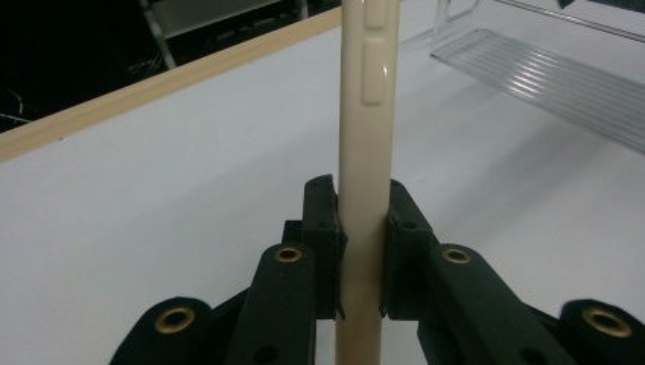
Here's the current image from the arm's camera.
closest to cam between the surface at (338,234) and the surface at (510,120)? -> the surface at (338,234)
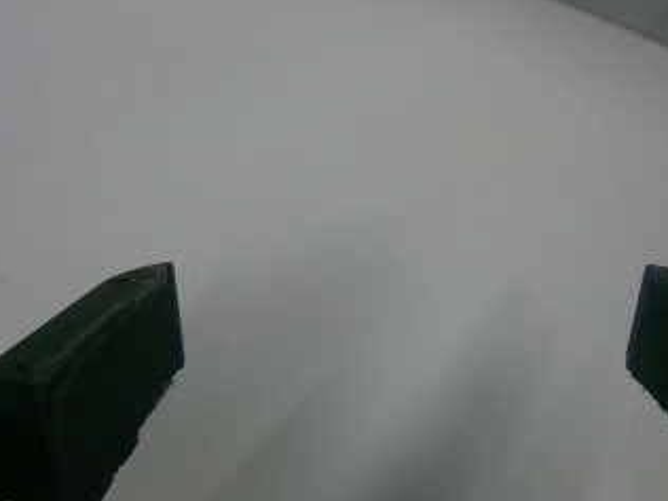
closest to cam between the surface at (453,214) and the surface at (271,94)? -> the surface at (453,214)
